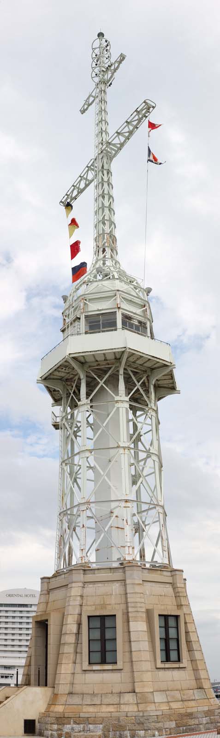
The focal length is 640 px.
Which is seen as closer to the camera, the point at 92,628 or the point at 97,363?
the point at 92,628

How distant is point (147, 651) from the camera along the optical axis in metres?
30.4

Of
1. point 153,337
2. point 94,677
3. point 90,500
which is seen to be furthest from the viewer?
point 153,337

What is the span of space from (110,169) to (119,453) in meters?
25.5

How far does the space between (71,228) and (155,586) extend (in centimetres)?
2656

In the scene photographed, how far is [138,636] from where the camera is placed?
100ft

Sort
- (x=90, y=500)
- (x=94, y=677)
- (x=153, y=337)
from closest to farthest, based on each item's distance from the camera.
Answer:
(x=94, y=677) < (x=90, y=500) < (x=153, y=337)

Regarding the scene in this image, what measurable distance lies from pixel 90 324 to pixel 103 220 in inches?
450

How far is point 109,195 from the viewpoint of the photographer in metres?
50.3

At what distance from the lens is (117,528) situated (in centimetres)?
3734

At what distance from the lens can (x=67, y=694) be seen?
98.7 ft

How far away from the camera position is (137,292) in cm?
4416

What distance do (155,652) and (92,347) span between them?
1710 centimetres

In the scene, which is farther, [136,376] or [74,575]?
[136,376]

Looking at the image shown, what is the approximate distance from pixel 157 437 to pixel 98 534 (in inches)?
280

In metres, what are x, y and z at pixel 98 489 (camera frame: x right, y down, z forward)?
(-0.74, 7.42, 39.09)

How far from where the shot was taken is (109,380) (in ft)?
135

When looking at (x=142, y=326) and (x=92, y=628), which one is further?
(x=142, y=326)

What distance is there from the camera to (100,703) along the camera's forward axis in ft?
96.7

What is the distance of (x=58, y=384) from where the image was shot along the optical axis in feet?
141

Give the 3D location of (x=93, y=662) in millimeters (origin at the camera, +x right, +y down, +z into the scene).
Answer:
(-811, 14335, 31031)

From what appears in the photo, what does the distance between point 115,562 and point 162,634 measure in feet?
14.4

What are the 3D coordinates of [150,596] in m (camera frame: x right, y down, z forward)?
(2.10, 11.76, 32.84)
